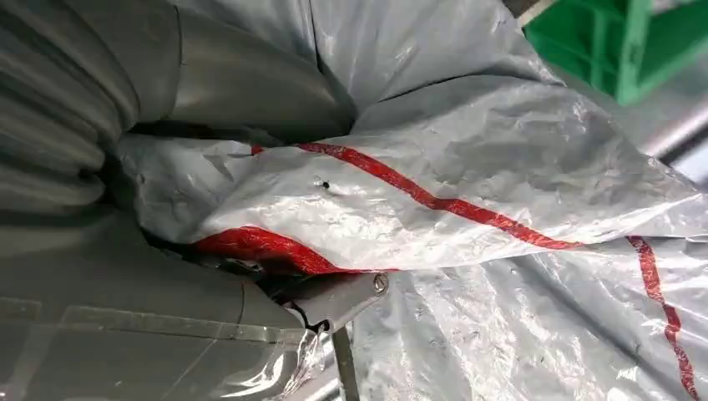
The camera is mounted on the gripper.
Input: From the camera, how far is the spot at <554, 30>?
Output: Roughly 323mm.
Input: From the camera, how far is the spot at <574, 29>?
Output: Roughly 312mm.
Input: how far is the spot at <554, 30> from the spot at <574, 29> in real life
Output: About 17mm, straight-line.
